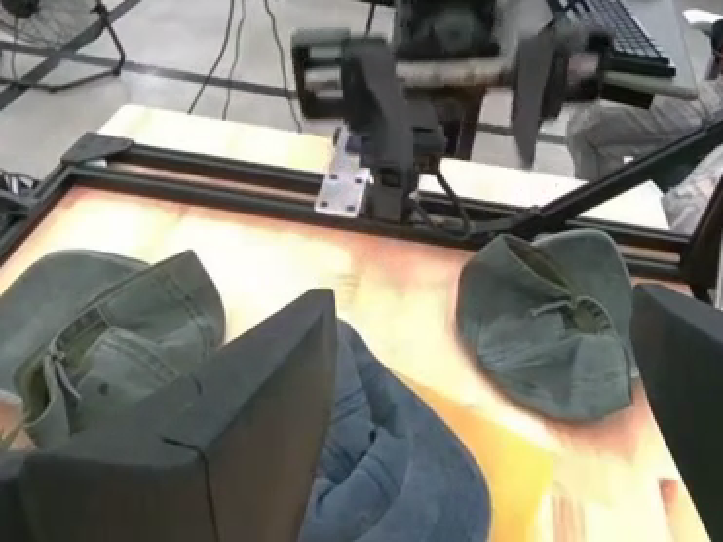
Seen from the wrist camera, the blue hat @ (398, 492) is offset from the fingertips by 0.024m to the left.
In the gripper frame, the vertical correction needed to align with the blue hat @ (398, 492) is 0.263m down.
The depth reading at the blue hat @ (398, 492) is 0.407m.
